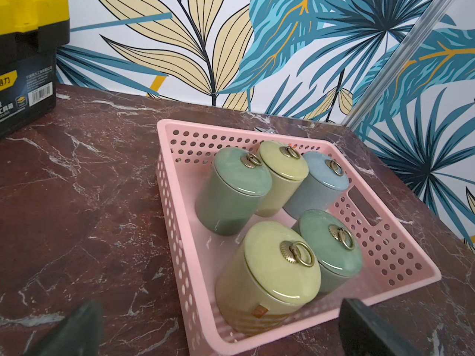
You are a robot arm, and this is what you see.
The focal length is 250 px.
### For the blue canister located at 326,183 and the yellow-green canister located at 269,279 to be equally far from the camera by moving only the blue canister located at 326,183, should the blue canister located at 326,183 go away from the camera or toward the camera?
toward the camera

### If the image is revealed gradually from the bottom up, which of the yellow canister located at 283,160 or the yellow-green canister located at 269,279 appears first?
the yellow-green canister

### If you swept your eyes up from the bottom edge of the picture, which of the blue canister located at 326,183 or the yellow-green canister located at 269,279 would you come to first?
the yellow-green canister

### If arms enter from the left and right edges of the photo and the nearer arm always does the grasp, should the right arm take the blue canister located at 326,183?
yes

